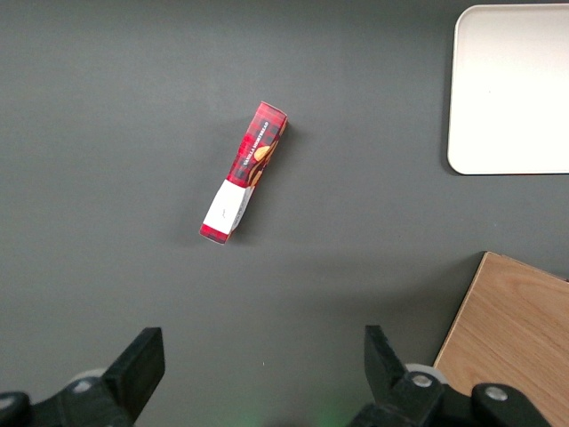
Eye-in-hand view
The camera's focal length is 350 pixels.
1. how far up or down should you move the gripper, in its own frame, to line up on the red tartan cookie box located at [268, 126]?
12.4 cm up.
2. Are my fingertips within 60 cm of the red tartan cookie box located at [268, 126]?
Yes.
